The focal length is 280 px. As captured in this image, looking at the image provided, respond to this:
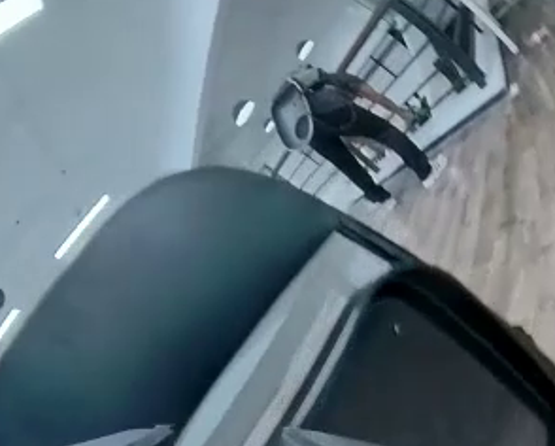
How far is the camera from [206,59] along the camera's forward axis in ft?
9.097

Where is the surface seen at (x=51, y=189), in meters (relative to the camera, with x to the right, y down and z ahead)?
(-3.259, -0.646, 3.493)

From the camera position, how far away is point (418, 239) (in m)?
1.679

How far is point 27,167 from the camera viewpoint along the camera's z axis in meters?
2.855

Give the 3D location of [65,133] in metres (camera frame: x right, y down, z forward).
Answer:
(-2.727, -1.335, 3.204)

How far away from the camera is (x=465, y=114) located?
2010mm

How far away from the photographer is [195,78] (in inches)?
120.05

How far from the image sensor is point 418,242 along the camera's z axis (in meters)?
1.662

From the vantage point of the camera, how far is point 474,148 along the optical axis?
173.5cm

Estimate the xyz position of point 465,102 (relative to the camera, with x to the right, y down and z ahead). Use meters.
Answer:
(1.469, -0.977, 2.106)

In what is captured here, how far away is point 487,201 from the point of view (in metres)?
1.313

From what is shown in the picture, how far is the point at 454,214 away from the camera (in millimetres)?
1514
